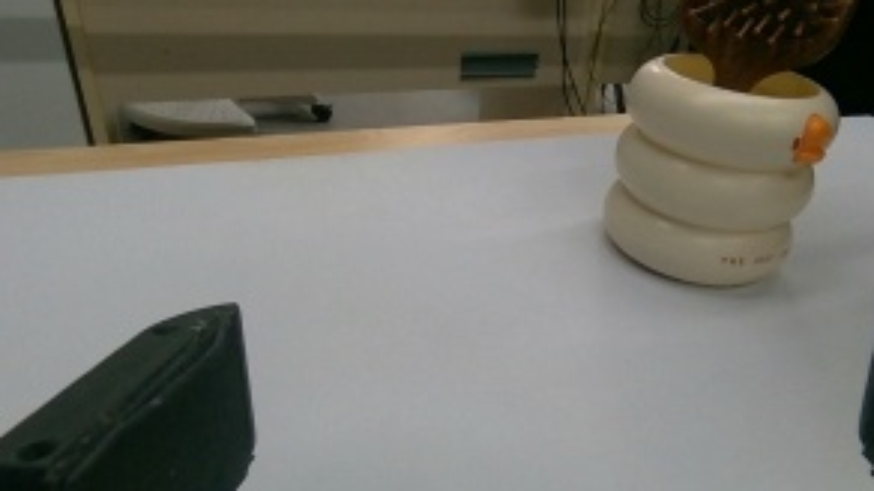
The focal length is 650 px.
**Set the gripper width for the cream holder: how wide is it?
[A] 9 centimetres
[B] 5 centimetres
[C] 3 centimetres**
A

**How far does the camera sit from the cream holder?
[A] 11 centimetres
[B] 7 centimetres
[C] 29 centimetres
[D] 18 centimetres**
C

